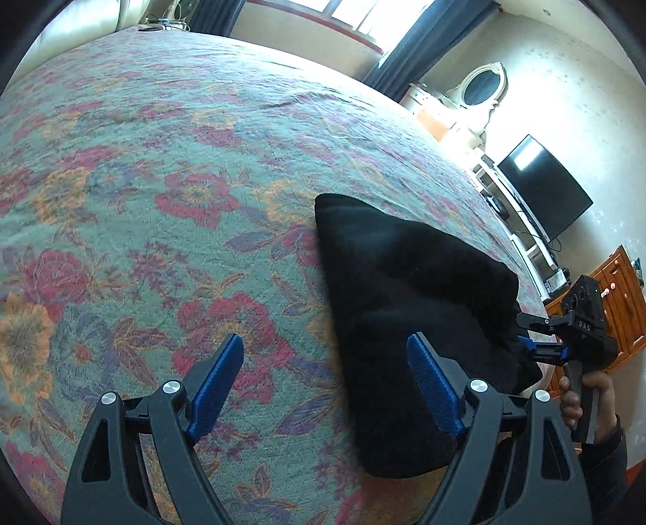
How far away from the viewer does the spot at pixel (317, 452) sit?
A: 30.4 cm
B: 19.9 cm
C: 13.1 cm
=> C
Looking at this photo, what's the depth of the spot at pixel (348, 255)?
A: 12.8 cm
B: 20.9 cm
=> B
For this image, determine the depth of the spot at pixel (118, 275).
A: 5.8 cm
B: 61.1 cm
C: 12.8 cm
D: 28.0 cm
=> C
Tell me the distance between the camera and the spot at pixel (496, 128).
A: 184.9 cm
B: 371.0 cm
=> A
